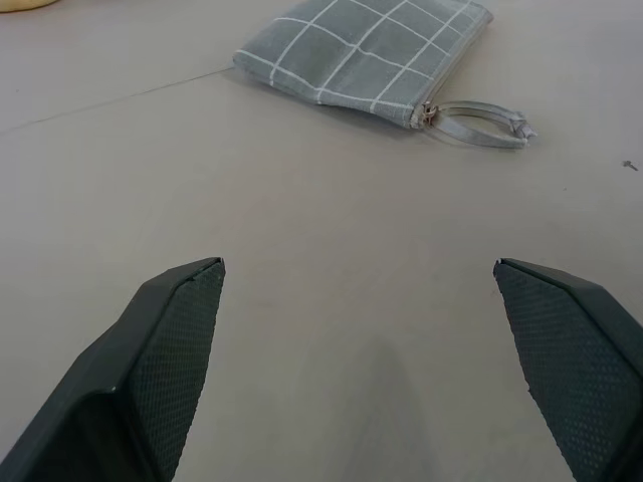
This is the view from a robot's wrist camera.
What distance is pixel x=247, y=84 from the camera at in m? The distance from the camera to pixel x=247, y=84 comes out to 0.237 m.
Depth reading at pixel x=416, y=467 in m? Pixel x=416, y=467 is at a depth of 0.108 m.
How far away does pixel x=452, y=451 sit from the point where this was shot in m? From the lens, pixel x=452, y=451 is about 0.111 m away.
How far does the camera sit from pixel x=482, y=171 in m? Relative to the camera, pixel x=482, y=171 sits at a depth of 0.195 m.
From the camera, how far is pixel x=527, y=355 in m? From the lens, pixel x=527, y=355 is about 0.086 m away.
